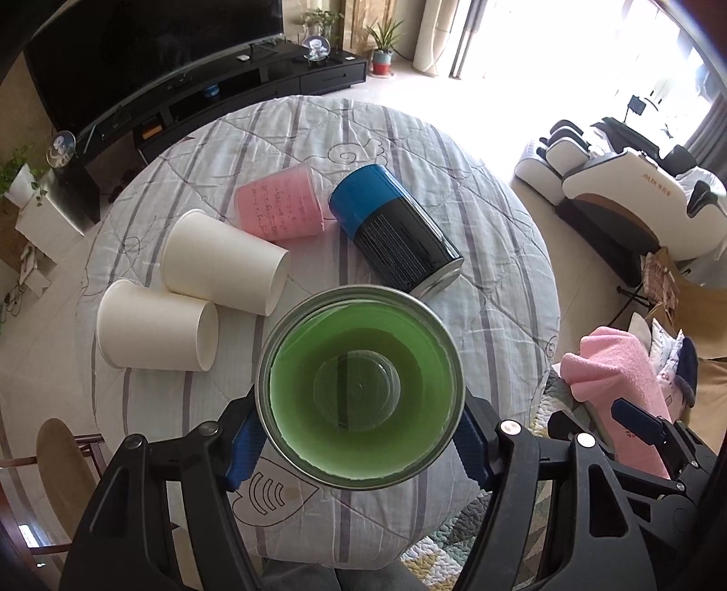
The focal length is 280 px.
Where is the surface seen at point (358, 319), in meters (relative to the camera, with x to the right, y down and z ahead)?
(0.001, 0.007, 0.099)

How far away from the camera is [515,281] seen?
0.806 ft

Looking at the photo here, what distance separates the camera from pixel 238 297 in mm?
183

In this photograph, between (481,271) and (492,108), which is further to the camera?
(492,108)

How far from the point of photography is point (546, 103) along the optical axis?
189.3 cm

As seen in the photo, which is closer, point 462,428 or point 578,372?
point 462,428

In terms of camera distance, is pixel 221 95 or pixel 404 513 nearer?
pixel 404 513

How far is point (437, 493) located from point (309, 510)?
99 millimetres

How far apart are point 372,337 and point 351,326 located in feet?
0.034

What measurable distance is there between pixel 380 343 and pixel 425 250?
0.333ft

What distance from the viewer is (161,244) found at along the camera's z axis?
233 mm

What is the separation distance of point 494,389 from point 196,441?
0.219 metres

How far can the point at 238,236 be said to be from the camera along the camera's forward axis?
0.605ft

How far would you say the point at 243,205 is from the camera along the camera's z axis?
20.0 cm

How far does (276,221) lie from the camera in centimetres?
20.9

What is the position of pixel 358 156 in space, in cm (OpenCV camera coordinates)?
(0.2, -16.4, 29.4)

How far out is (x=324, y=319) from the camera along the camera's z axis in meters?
0.094

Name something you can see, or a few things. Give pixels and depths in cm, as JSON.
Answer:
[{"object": "pink cup", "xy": [282, 209], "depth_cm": 20.4}]
